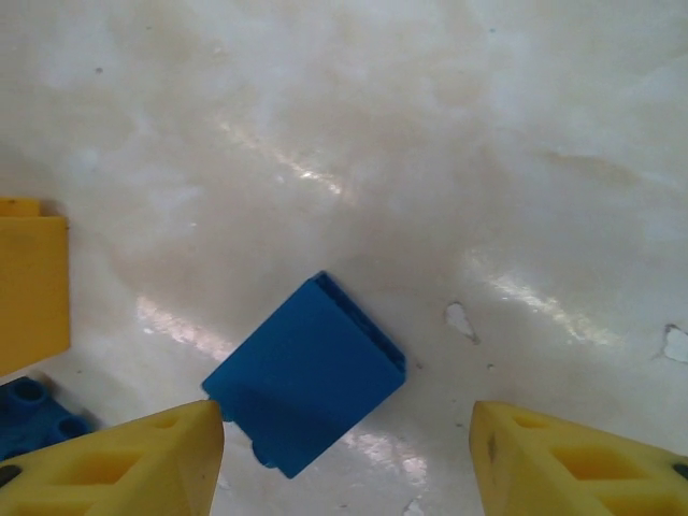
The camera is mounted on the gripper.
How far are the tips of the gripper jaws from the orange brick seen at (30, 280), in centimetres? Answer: 8.6 cm.
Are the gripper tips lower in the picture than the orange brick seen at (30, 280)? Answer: Yes.
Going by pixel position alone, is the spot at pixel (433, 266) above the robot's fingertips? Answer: Yes.
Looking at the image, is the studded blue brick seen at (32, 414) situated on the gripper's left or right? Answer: Left.
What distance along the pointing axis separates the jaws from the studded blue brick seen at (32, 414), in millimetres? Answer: 16 mm.
